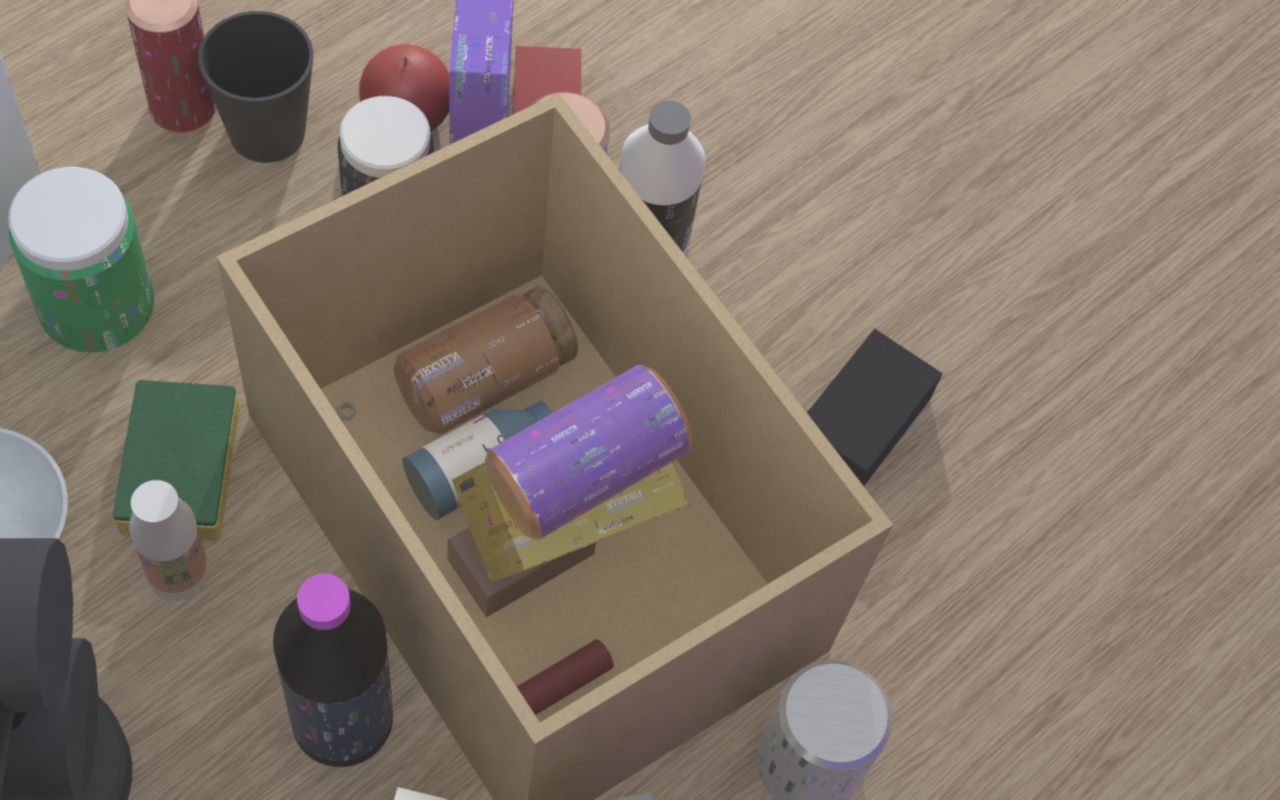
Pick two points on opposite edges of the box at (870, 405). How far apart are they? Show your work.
Actual size: about 6.5 cm
Endpoints: (835, 378), (905, 431)
Size in the image = sqrt((905 - 835)^2 + (431 - 378)^2) = 88 px
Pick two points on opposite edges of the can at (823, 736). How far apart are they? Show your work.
Actual size: about 7.1 cm
Endpoints: (773, 713), (875, 760)
Size in the image = sqrt((875 - 773)^2 + (760 - 713)^2) = 112 px
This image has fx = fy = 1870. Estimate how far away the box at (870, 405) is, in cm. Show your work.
Distance = focal length * actual size / size in the image = 1870 * 6.5 / 88 = 138.1 cm
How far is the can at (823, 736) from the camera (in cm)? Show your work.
Distance = focal length * actual size / size in the image = 1870 * 7.1 / 112 = 118.5 cm
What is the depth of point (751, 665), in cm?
123.2
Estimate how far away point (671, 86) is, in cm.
157.0
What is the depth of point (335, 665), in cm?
112.6
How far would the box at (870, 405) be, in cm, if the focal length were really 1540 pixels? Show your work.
Distance = focal length * actual size / size in the image = 1540 * 6.5 / 88 = 113.8 cm
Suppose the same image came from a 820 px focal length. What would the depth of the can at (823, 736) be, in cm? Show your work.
Distance = focal length * actual size / size in the image = 820 * 7.1 / 112 = 52.0 cm
